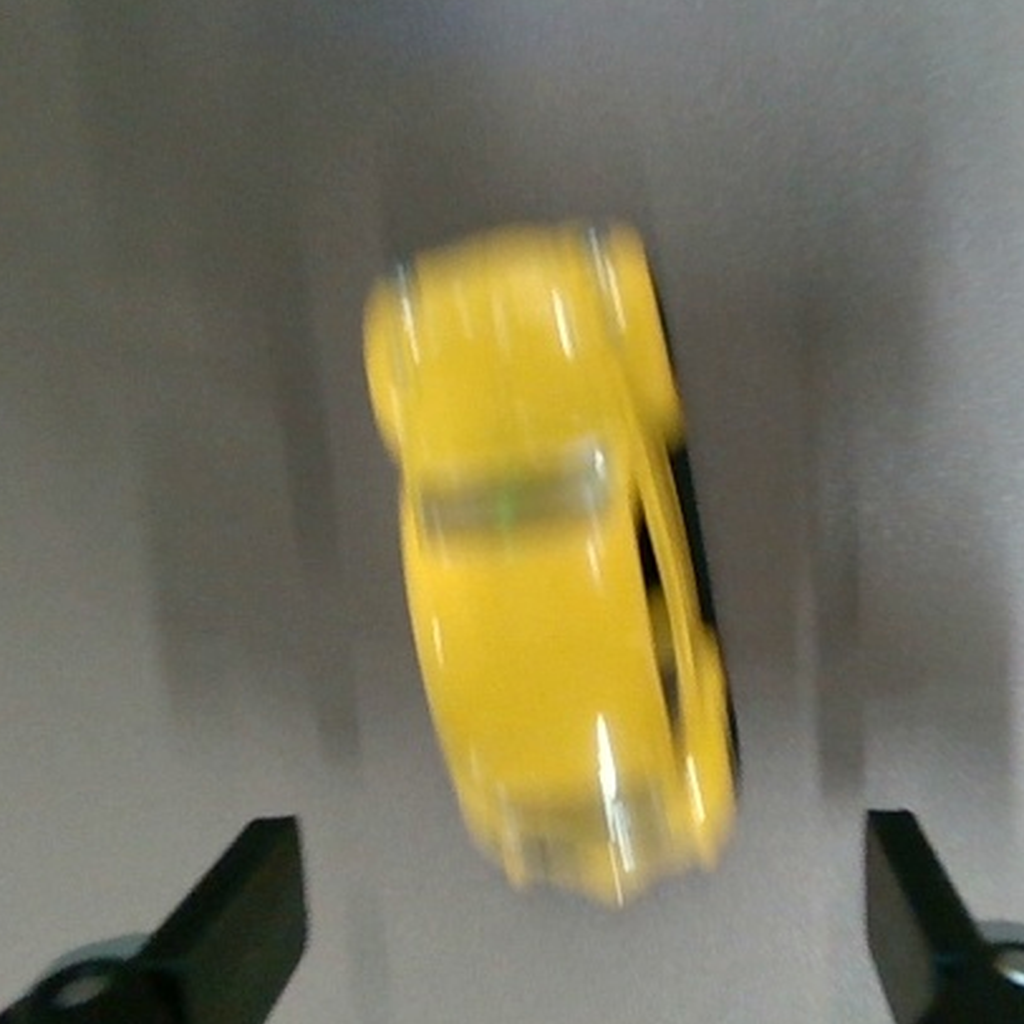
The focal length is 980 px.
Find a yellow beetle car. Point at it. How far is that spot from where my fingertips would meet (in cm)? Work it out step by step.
Where the fingertips would meet: pixel (587, 828), depth ~ 16.4 cm
Yellow beetle car: pixel (525, 394), depth ~ 13.5 cm
Forward = object depth - fingertip depth = 13.5 - 16.4 = -2.9 cm
Right of the fingertips ~ -0.7 cm
Down from the fingertips ~ -7.1 cm
Straight-line distance = sqrt(forward**2 + right**2 + down**2) = sqrt((-2.9)**2 + (-0.7)**2 + (-7.1)**2) = 7.7 cm
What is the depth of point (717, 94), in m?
0.156
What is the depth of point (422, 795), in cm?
17.8
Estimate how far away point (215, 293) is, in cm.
16.9
